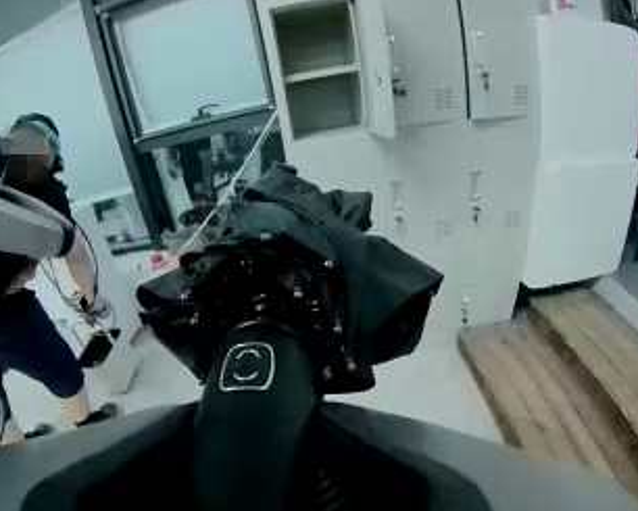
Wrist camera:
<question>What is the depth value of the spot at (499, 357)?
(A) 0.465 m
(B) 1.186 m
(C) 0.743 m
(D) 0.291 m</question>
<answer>B</answer>
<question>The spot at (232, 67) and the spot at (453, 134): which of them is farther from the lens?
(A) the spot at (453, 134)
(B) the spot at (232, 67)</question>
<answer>B</answer>
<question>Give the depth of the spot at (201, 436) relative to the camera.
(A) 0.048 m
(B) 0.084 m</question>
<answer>B</answer>
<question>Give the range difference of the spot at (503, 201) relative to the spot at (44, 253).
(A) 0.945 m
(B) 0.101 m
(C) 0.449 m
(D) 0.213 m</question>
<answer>A</answer>
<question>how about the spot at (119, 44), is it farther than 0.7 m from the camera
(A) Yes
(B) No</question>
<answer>A</answer>
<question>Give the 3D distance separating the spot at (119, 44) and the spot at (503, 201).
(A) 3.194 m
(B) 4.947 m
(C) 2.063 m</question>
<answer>C</answer>
